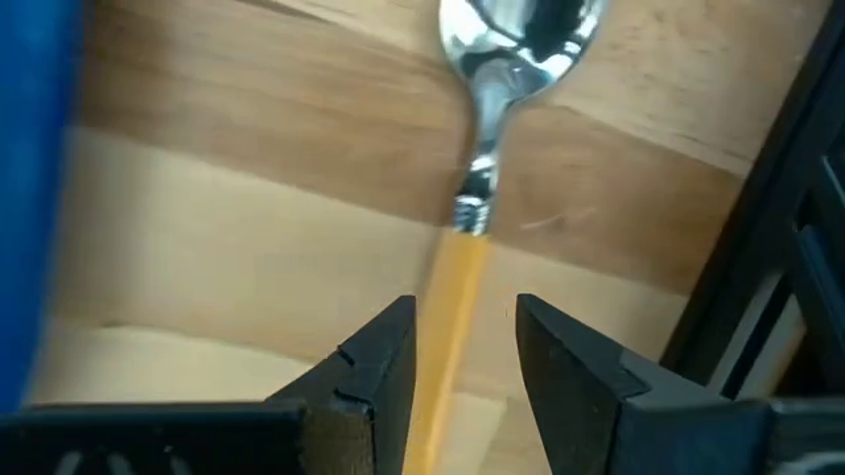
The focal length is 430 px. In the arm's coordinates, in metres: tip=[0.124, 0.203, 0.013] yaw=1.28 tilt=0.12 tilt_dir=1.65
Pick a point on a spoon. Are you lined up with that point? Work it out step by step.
Spoon: pixel (515, 40)
Spot straight below the gripper: (452, 268)
Error right in the image ≈ 0.016 m
Error up in the image ≈ 0.066 m
Image right, in the arm's axes = (cos(yaw), sin(yaw)) = (cos(1.28), sin(1.28)) = (0.287, 0.958)
Image up, in the arm's axes = (-sin(yaw), cos(yaw)) = (-0.958, 0.287)
Move = error right × image right + error up × image up = 0.016 × (0.287, 0.958) + 0.066 × (-0.958, 0.287) = (-0.059, 0.034) m
Target = tip + move = (0.124, 0.203) + (-0.059, 0.034) = (0.065, 0.237) m
Length of the move = √((-0.059)² + 0.034²) = 0.068 m
Lined up (within 0.02 m)? 0.068 ≥ 0.02, so no
